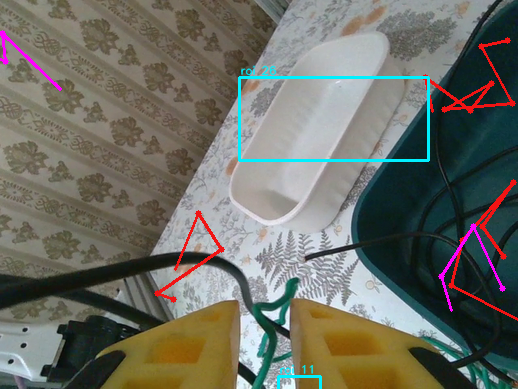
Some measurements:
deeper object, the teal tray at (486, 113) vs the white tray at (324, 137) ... the white tray
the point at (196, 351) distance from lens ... 7.2 cm
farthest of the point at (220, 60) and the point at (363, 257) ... the point at (220, 60)
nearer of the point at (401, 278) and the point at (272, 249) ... the point at (401, 278)
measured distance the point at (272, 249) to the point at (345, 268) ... 11.4 cm
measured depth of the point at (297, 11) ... 68.2 cm
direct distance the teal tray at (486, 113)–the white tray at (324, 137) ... 19.3 cm
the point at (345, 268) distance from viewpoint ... 31.7 cm
